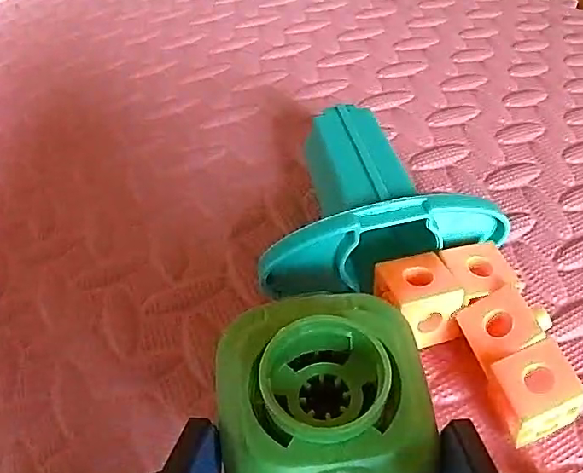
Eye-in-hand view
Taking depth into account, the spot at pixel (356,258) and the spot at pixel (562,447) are eighty-two millimetres apart.
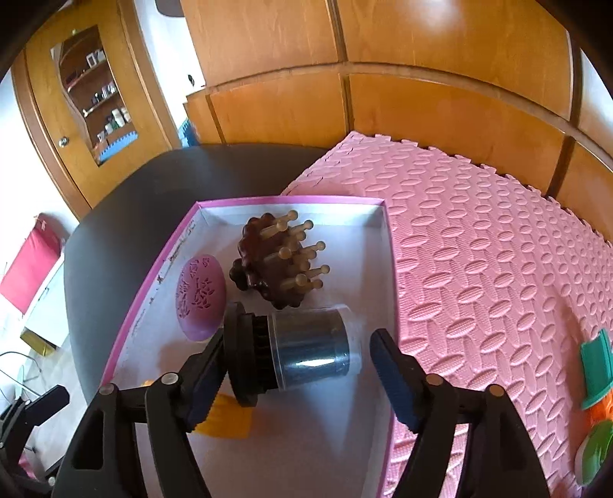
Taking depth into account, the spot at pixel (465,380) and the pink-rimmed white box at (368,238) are one hundred thirty-seven millimetres apart.
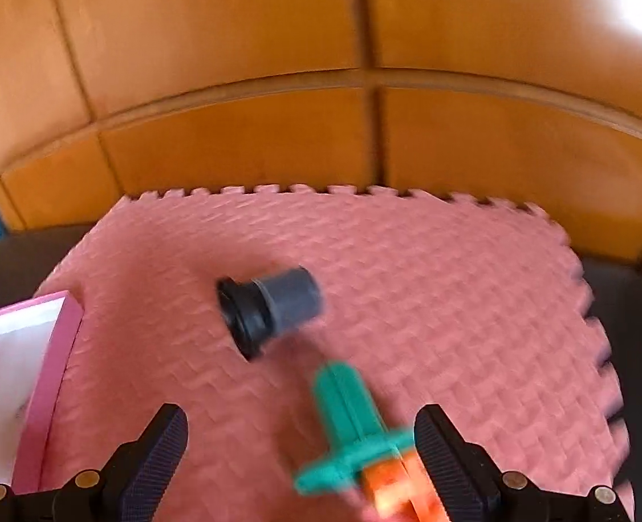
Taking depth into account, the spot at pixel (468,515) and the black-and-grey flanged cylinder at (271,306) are one hundred sixty-five millimetres apart.
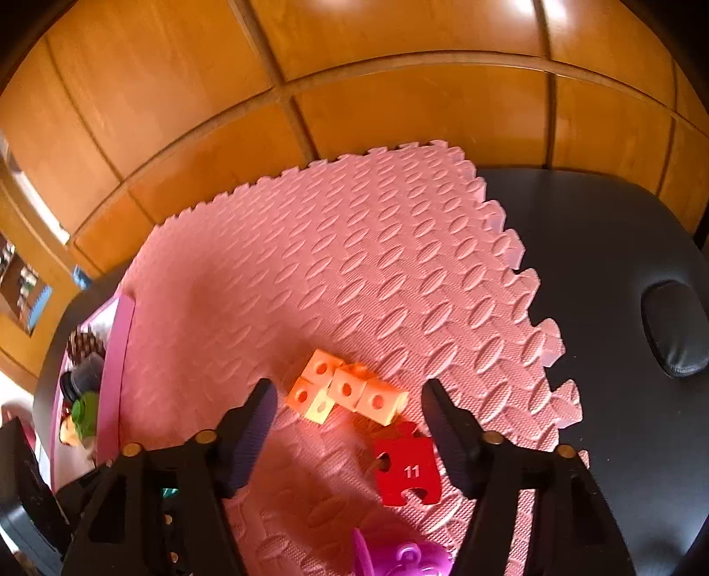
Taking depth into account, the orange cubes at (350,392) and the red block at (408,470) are fifty-four millimetres apart.
